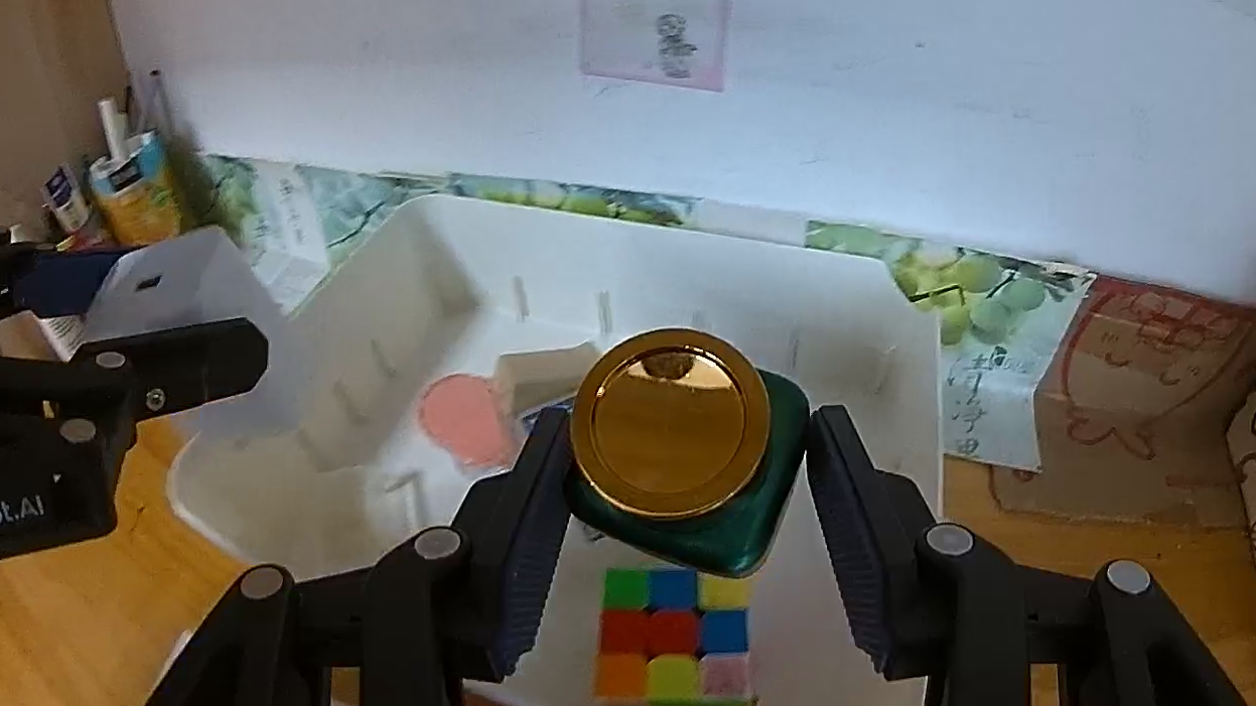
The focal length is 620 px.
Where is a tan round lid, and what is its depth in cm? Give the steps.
Pixel: (672, 411)
Opposite edges: (571, 424), (769, 424)
Apparent size = 769 - 571 = 198 px
Physical size ≈ 3.0 cm
Distance from the camera = focal length × physical size / apparent size = 620 × 3.0 / 198 = 9.4 cm
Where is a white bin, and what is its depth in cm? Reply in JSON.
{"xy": [459, 283], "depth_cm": 39.5}
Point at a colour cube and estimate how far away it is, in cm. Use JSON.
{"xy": [672, 652], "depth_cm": 18.7}
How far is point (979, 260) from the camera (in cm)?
29.2
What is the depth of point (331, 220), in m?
0.417
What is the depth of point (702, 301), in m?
0.353
